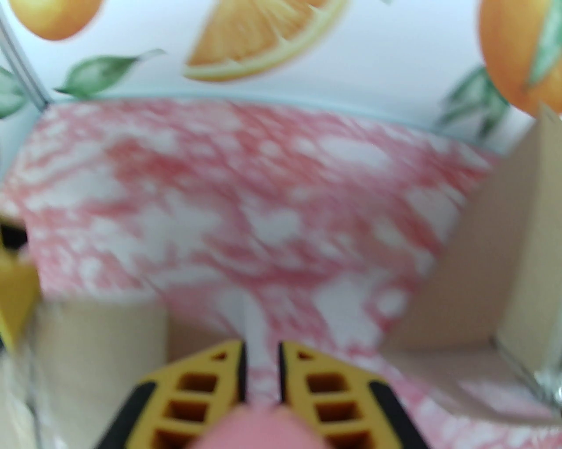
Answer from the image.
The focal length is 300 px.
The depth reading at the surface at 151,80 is 0.408 metres.
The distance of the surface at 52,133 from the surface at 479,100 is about 0.674 metres.
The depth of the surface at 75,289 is 0.267 metres.
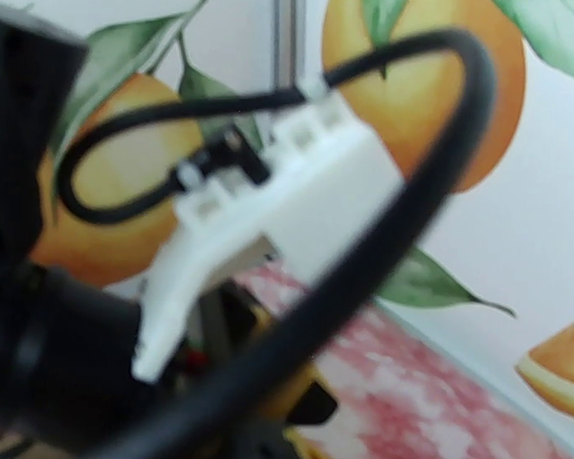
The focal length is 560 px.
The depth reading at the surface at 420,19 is 0.515 metres.
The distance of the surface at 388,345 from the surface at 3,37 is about 0.510 metres.
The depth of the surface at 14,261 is 0.144 metres.
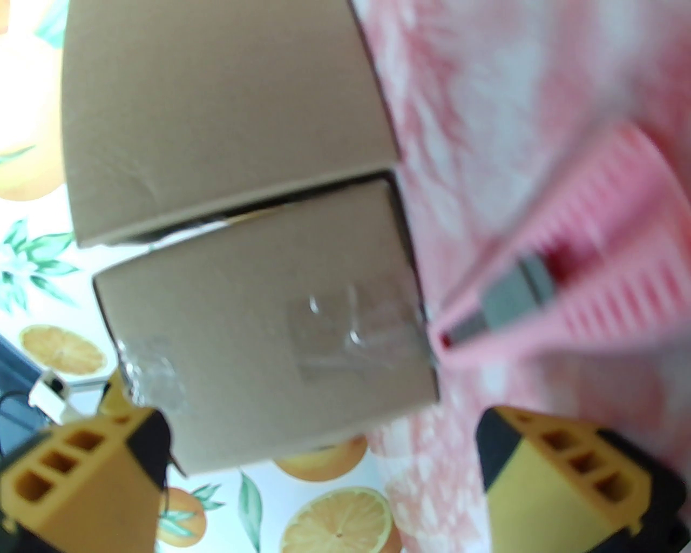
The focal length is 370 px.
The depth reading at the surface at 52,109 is 0.360 metres.
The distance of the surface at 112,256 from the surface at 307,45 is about 0.608 metres.
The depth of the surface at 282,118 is 0.148 metres.
